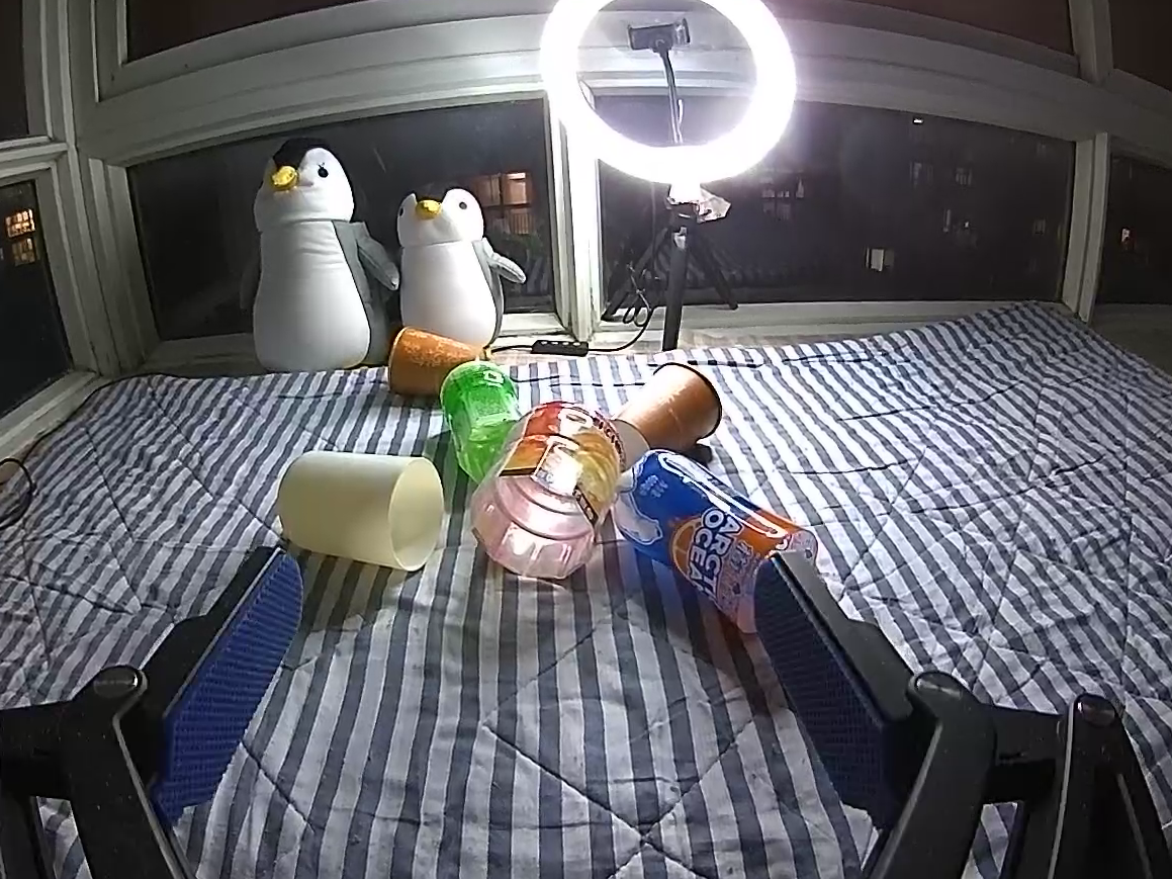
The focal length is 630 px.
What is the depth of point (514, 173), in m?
0.79
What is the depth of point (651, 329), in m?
0.79
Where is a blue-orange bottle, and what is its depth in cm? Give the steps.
Position in the image: (682, 519)
Endpoints: (680, 572), (736, 494)
Size in pixels = √((736 - 680)² + (572 - 494)²) = 96 px
True size ≈ 5.5 cm
Distance = focal length · true size / size in pixels = 630 · 5.5 / 96 = 36.1 cm
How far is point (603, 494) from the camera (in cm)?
38.4
